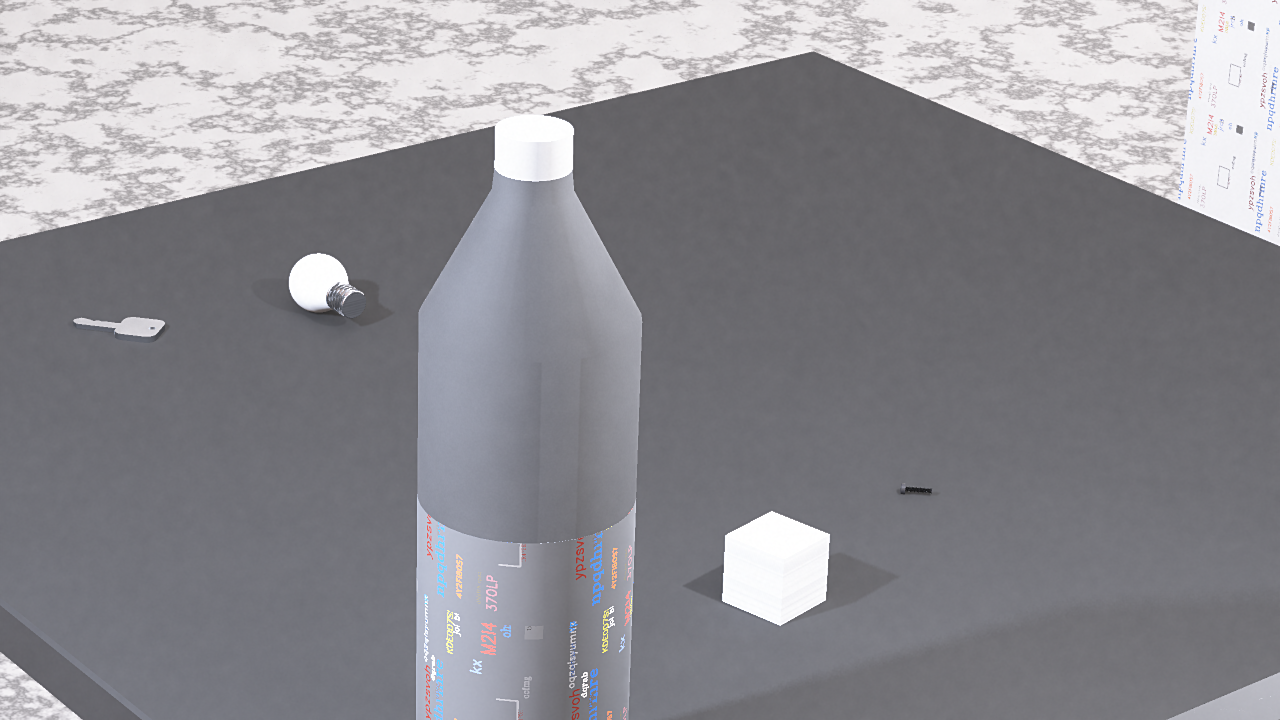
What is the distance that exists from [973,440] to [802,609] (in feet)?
0.724

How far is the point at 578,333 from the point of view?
4.218 ft

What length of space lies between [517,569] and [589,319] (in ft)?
0.346

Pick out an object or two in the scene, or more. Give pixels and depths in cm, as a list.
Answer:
- cube [775,568]: 157.2 cm
- key [126,328]: 186.2 cm

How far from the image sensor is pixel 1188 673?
1552 mm

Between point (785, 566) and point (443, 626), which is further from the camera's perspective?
point (785, 566)

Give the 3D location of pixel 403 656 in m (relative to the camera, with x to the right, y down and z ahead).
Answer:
(-0.109, 0.136, 1.542)

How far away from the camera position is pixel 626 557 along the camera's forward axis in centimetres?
134.5

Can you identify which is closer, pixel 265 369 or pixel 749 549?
pixel 749 549

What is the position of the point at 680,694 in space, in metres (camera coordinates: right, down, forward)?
(0.018, 0.151, 1.519)

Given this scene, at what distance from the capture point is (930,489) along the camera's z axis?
1710 millimetres

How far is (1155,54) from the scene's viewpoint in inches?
194.65

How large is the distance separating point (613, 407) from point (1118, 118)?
346.5 cm

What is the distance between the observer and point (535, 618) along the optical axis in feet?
4.349

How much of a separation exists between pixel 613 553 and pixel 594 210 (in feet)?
2.439

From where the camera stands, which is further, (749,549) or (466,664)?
(749,549)

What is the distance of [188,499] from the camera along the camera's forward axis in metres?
1.681

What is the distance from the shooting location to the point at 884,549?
1656 millimetres
